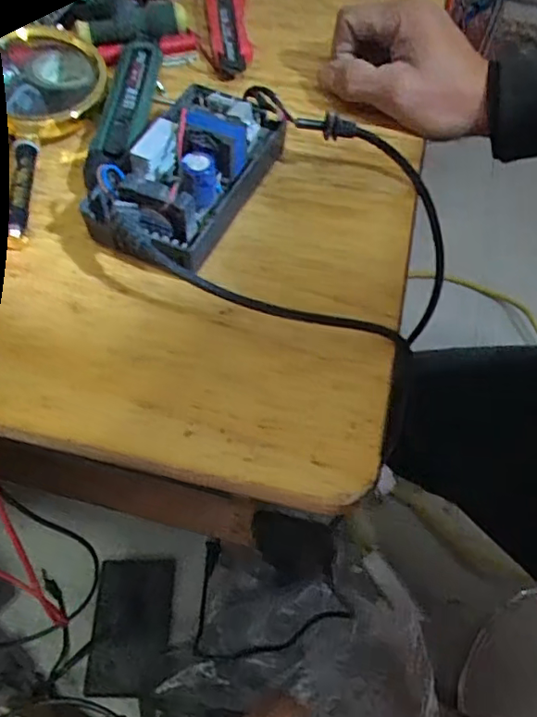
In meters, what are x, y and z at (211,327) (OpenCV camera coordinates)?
(-0.030, -0.017, 0.300)

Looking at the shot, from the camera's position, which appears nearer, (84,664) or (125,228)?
(125,228)

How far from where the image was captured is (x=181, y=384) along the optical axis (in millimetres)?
283

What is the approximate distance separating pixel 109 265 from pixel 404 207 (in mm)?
185

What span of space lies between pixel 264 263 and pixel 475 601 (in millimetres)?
610

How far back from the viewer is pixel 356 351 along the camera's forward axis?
29.5 centimetres

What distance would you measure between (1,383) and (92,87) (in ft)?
0.711

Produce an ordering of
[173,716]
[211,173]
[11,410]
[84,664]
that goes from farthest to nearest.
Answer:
1. [84,664]
2. [173,716]
3. [211,173]
4. [11,410]

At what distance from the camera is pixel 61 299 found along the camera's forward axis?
0.306m

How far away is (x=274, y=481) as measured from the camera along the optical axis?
10.21 inches

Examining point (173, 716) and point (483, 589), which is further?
point (483, 589)

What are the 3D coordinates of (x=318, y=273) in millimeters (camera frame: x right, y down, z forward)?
(29, -49, 324)

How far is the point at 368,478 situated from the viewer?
263 mm

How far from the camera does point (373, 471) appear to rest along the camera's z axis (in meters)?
0.264

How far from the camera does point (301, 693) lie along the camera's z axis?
0.520 meters

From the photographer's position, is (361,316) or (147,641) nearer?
(361,316)

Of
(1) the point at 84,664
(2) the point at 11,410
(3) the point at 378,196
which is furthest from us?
(1) the point at 84,664

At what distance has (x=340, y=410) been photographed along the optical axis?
280 mm

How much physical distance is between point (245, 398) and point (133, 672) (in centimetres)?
57.2

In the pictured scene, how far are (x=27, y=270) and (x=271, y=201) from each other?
15.1 cm

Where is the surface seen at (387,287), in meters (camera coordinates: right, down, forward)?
(0.068, -0.040, 0.320)

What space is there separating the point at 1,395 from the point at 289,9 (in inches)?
15.12

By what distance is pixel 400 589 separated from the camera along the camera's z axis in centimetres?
69.1
